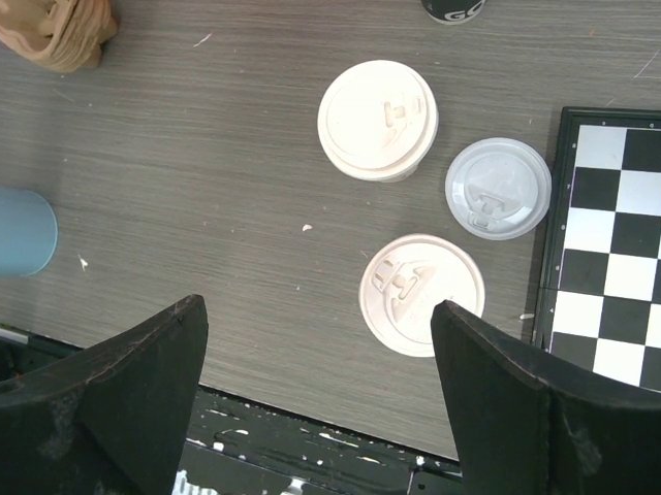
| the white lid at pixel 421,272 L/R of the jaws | right |
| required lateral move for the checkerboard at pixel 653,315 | right |
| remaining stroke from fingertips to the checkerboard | 11.3 cm |
